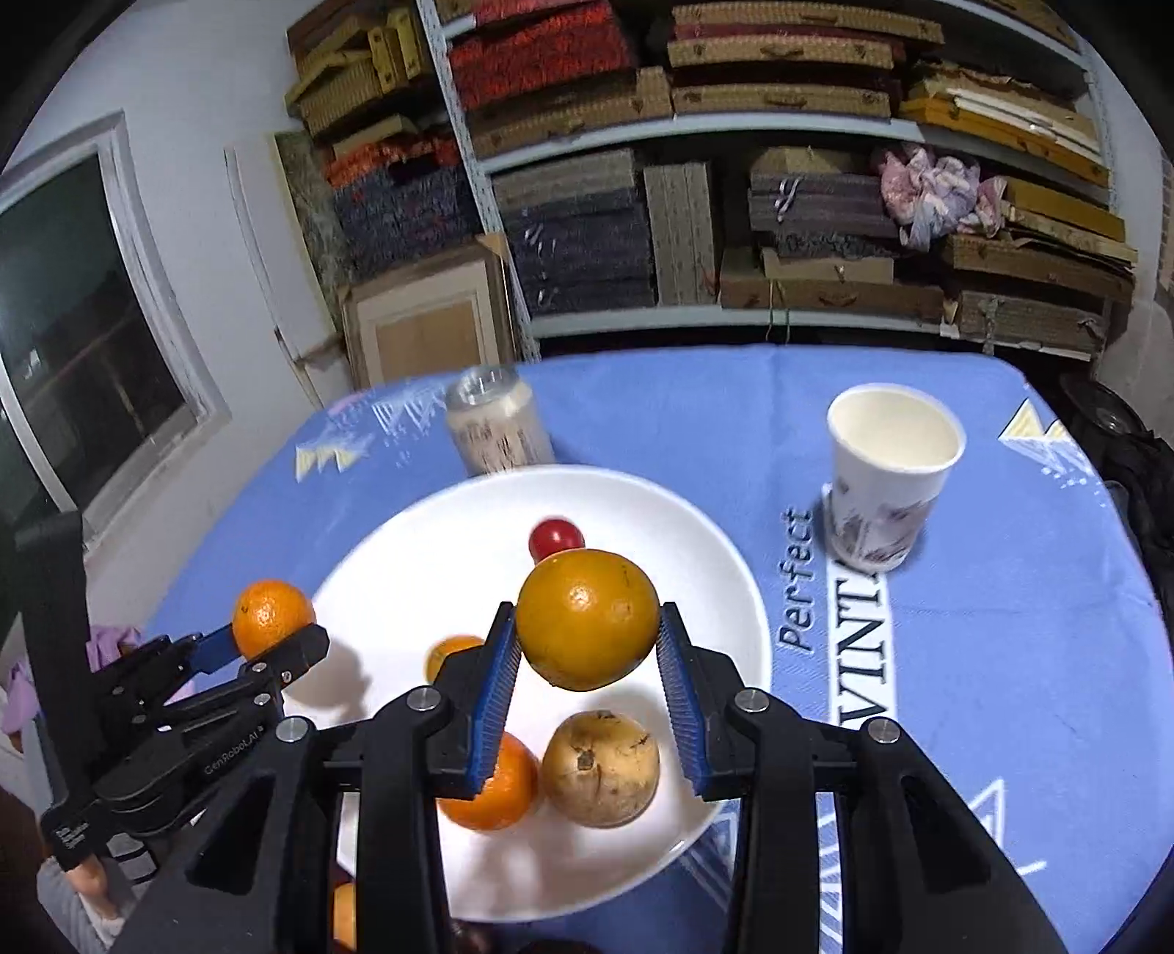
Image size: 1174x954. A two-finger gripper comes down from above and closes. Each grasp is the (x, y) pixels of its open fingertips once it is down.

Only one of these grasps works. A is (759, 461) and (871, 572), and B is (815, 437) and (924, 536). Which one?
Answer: B

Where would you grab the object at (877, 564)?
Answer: [[810, 451], [958, 501]]

